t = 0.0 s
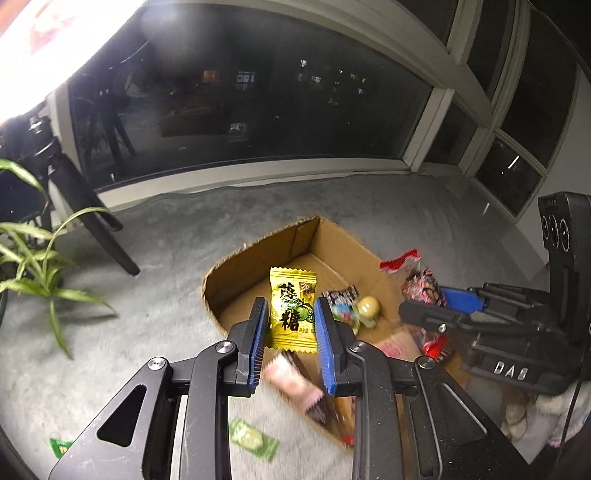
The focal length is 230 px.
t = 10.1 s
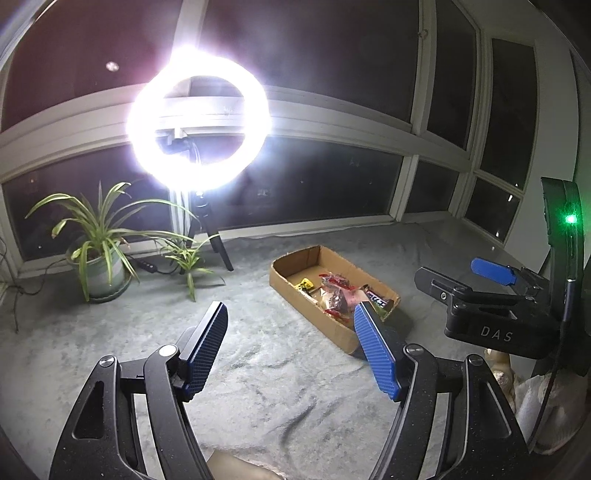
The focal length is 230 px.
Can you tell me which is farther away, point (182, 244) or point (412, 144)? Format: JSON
{"answer": "point (412, 144)"}
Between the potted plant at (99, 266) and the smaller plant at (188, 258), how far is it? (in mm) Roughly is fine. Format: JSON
{"answer_mm": 209}
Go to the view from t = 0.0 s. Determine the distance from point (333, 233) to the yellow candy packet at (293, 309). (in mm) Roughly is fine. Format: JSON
{"answer_mm": 164}
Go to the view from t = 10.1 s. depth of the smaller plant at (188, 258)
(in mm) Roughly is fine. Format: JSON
{"answer_mm": 458}
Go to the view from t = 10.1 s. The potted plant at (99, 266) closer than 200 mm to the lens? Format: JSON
{"answer": false}
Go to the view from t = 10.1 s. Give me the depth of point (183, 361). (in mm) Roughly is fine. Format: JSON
{"answer_mm": 72}
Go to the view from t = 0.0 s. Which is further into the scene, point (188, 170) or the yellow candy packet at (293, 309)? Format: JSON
{"answer": "point (188, 170)"}
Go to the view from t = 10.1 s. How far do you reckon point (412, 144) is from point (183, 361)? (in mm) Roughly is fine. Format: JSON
{"answer_mm": 983}
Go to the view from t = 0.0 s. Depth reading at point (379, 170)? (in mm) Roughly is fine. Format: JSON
{"answer_mm": 576}
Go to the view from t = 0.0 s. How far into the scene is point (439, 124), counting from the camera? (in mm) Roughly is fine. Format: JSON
{"answer_mm": 524}
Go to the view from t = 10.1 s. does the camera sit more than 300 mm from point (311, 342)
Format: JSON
{"answer": true}
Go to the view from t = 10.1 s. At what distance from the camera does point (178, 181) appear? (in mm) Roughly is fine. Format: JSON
{"answer_mm": 391}
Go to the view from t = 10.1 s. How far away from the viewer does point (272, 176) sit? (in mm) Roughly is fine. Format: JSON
{"answer_mm": 667}
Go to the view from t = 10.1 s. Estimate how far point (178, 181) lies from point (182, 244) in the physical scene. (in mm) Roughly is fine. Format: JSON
{"answer_mm": 138}
